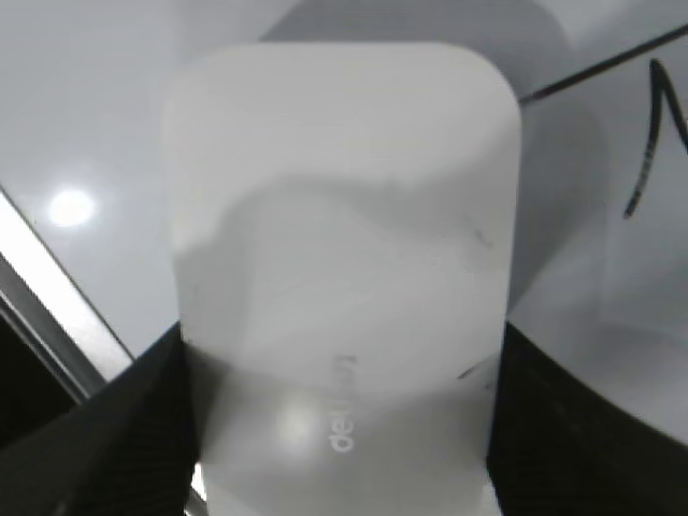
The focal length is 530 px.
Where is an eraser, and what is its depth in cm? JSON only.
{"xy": [345, 237], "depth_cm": 9.0}
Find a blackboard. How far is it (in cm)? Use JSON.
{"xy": [96, 117], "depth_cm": 12.5}
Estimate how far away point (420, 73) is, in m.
0.08
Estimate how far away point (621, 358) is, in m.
0.14
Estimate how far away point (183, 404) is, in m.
0.10
